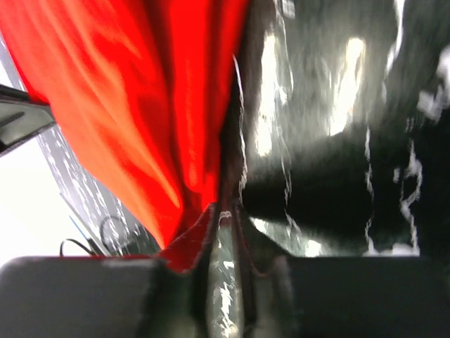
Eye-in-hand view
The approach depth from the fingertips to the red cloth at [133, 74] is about 2.4 centimeters.
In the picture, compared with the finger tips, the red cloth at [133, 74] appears higher.
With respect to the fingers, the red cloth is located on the left.
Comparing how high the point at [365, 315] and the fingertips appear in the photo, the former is lower.
